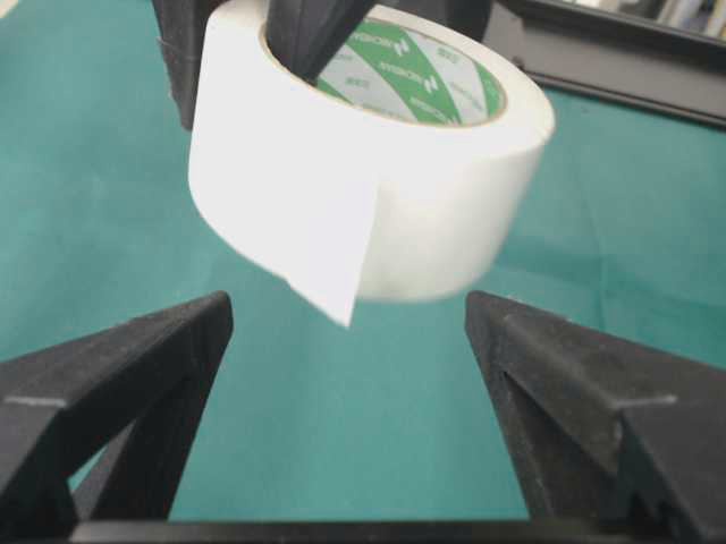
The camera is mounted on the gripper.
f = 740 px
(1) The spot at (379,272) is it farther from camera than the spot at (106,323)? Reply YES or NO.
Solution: NO
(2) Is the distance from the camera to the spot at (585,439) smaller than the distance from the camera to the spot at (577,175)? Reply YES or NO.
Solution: YES
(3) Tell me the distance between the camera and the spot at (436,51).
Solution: 194 millimeters
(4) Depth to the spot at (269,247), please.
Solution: 161 millimeters
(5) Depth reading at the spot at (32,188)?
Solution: 411 millimeters
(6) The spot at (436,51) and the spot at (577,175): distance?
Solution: 330 millimeters
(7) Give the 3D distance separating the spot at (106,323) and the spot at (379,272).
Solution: 233 millimeters
